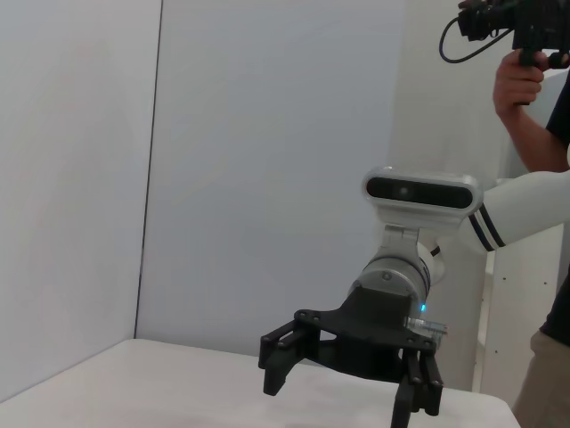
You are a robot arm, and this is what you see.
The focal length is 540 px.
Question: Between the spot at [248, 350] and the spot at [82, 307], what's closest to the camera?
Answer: spot at [82, 307]

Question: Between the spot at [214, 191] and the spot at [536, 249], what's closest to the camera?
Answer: spot at [214, 191]

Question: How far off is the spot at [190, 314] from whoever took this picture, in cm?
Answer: 90

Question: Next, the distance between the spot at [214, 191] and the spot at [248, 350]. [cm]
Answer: 27

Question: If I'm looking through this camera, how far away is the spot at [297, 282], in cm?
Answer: 88

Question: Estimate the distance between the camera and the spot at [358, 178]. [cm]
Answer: 88

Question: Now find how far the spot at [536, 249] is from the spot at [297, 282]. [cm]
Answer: 114

